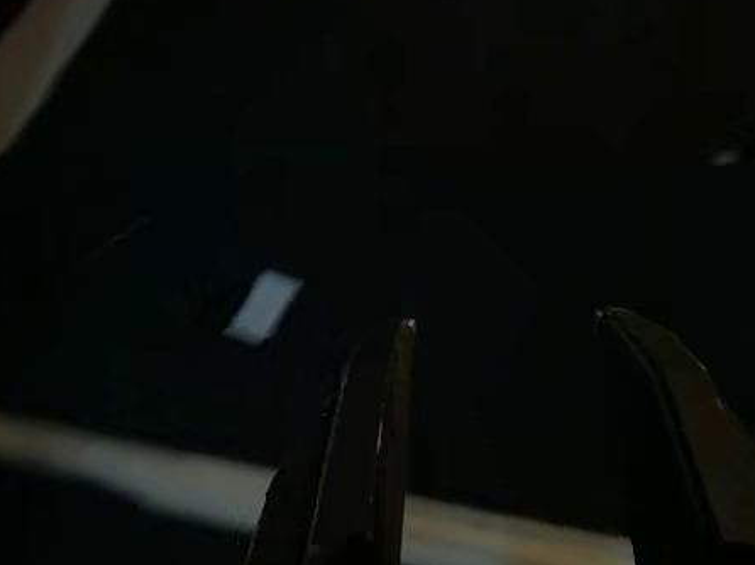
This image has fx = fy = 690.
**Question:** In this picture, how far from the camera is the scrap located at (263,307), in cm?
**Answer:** Approx. 84.8 centimetres

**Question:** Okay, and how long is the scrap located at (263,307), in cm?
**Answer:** Approx. 9.5 centimetres

